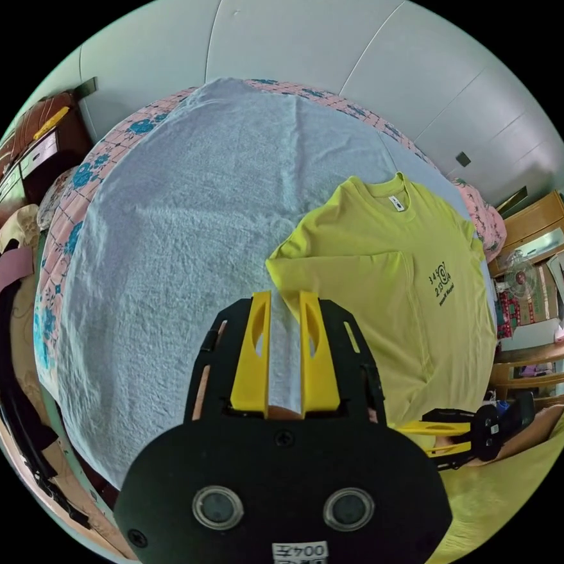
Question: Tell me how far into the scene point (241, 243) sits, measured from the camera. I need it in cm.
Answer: Looks like 21 cm.

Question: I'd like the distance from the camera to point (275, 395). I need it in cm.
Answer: Roughly 17 cm.

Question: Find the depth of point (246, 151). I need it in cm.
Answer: Its depth is about 26 cm.

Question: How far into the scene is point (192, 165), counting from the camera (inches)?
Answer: Approximately 9 in.

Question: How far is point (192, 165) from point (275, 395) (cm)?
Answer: Close to 33 cm.

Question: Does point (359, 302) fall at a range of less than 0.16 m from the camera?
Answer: No

